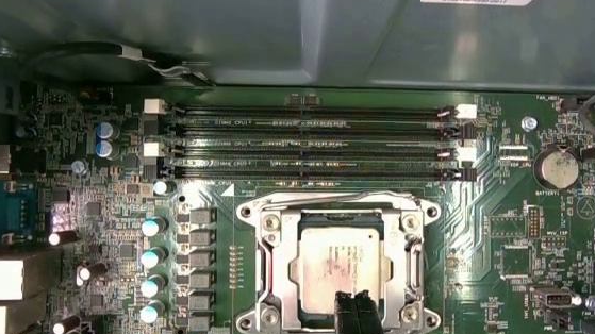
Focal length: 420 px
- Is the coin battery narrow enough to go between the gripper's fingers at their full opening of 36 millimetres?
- yep
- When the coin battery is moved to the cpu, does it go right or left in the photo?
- left
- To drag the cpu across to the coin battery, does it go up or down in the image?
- up
